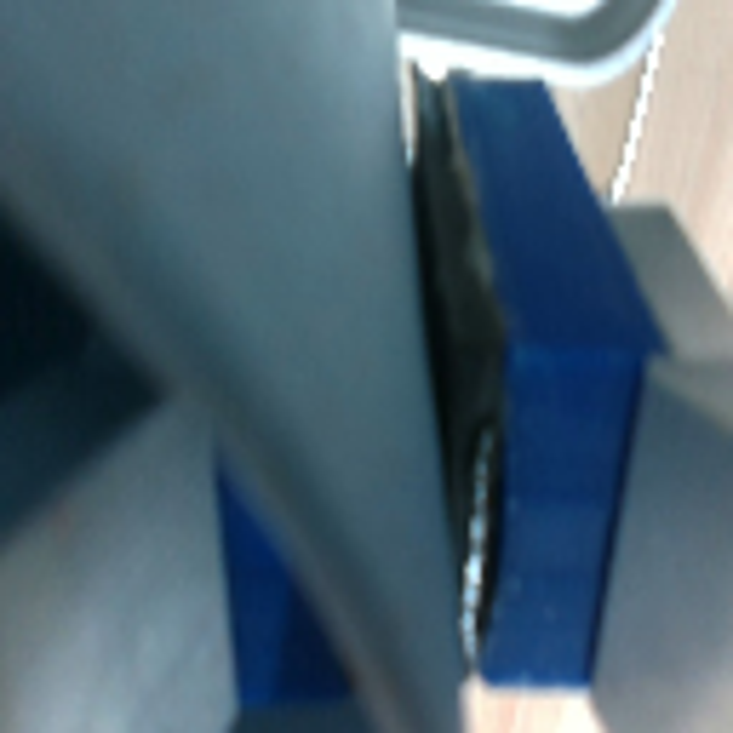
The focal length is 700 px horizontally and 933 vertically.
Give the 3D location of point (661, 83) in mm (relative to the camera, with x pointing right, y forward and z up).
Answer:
(132, 320, 95)

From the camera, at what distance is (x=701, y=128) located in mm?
332

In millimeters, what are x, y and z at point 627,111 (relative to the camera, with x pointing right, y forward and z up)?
(117, 322, 86)

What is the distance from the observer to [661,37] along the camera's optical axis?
312 mm

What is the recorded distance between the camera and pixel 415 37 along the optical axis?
11.47 inches

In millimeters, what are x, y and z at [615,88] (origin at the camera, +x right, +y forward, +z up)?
(110, 317, 92)

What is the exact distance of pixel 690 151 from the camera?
1.101 ft

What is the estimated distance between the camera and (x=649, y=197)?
0.341 m

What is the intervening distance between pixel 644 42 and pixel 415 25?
0.324 feet

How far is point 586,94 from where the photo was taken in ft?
1.037

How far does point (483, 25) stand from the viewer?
29.5 centimetres

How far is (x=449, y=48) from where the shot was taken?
296mm

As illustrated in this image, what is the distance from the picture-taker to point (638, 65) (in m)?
0.315
